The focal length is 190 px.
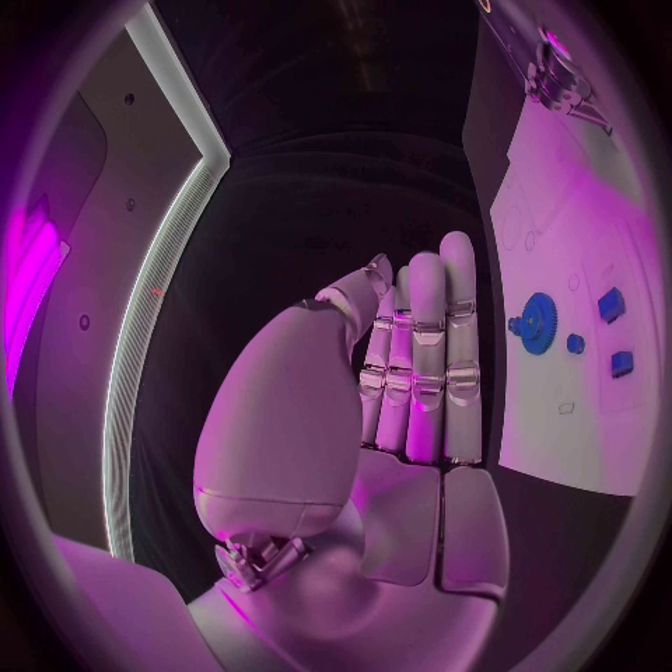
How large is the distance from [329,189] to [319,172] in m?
0.146

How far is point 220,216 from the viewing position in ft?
3.648

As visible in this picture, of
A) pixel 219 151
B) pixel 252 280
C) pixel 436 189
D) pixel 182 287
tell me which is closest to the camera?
pixel 436 189

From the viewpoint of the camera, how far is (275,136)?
1.070m

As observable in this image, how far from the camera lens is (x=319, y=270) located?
0.705m

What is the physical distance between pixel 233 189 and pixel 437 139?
138.3 cm

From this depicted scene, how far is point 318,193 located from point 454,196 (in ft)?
1.966

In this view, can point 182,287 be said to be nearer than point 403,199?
No

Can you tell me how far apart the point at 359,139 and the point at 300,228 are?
543 mm

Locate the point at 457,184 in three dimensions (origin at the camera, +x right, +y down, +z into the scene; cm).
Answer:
(48.3, -49.9, 59.5)

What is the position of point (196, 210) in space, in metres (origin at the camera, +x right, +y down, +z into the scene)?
(-1.265, -0.897, 1.276)

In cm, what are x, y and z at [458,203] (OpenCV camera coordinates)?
(45.9, -40.8, 57.9)

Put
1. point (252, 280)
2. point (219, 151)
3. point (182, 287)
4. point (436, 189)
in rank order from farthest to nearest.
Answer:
point (219, 151), point (182, 287), point (252, 280), point (436, 189)

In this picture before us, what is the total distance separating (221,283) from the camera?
89.2 cm

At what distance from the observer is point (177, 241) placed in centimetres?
116.8

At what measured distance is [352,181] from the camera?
0.759 meters

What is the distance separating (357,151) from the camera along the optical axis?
0.792 meters

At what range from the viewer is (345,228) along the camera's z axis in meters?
0.711

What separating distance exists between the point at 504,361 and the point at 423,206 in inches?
22.78

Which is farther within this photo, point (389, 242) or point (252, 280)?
point (252, 280)

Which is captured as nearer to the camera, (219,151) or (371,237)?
(371,237)

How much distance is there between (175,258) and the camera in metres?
1.170

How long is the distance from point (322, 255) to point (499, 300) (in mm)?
603
